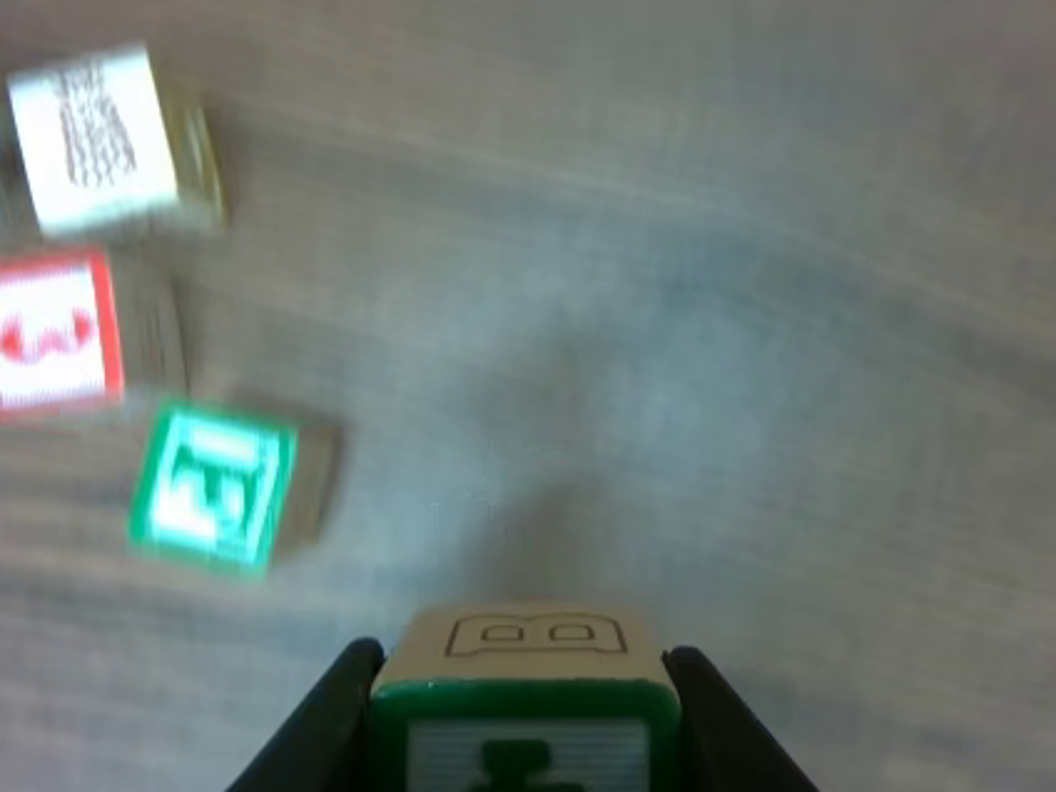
Query: So in this shot, is the pale picture cube at pixel column 235, row 481 right or left of the green-faced cube at pixel column 521, row 696?
Result: Left
Query: Imagine the robot picked up the green-faced cube at pixel column 521, row 696 and placed it at the pale picture cube at pixel column 235, row 481. Would it have moved the object closer to the camera or farther from the camera?
Result: Farther
Query: Quick one: the pale picture cube at pixel column 235, row 481 narrower than 20 millimetres?
Result: No
Query: With the green-faced cube at pixel column 521, row 696 as the fixed target, is the pale picture cube at pixel column 235, row 481 moved down or up in the image?
Result: Down
